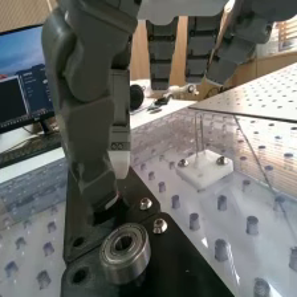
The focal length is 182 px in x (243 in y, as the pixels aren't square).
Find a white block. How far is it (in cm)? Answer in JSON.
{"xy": [206, 170], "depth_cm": 15.7}
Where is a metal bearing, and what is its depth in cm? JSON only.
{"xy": [126, 252], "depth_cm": 8.1}
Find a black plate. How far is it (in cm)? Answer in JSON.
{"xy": [178, 265], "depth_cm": 8.8}
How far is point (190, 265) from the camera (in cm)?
8.6
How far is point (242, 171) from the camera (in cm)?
15.4
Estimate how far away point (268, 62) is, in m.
2.406
